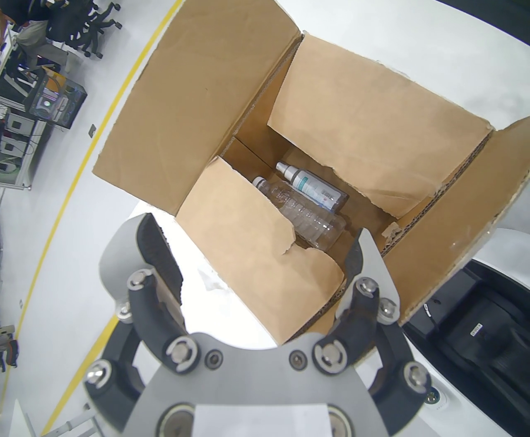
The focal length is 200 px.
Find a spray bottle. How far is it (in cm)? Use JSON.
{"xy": [313, 188], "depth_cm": 33.7}
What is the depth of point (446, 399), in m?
0.429
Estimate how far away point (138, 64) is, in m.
1.631
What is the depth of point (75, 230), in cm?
180.5
